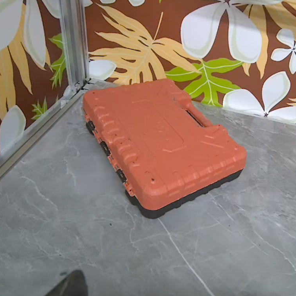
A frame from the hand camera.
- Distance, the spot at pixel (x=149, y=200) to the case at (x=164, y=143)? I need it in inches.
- 4.0 inches
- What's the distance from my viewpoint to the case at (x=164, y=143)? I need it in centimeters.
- 42.8 centimeters
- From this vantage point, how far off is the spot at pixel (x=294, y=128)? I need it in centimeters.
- 56.7 centimeters
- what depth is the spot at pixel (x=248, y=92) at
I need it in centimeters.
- 61.2 centimeters
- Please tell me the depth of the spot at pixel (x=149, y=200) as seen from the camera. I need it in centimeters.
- 36.1 centimeters
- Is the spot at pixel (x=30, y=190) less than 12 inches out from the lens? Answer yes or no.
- no
